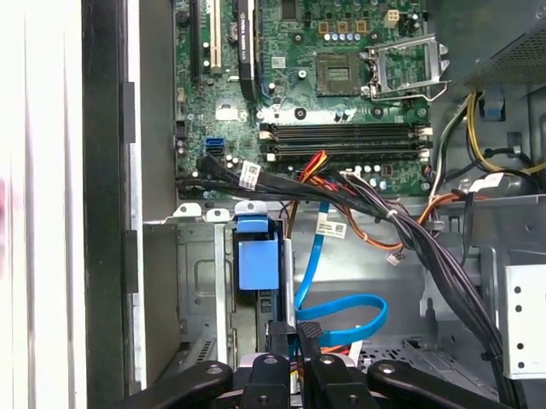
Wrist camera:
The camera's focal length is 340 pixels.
### Which one's nearer, the surface at (105, 135) or the surface at (65, 319)?
The surface at (105, 135).

### Which one's nearer, the surface at (468, 51) or the surface at (267, 51)?
The surface at (468, 51).

### From the viewpoint of this shot, is the surface at (457, 181) under 50 centimetres away? Reply YES or NO.
YES.

### quick q: the surface at (352, 255) under 16 centimetres from the cam? Reply YES or NO.
NO.

### Between the surface at (468, 51) and the surface at (519, 100), how far is it?
11.4 centimetres.

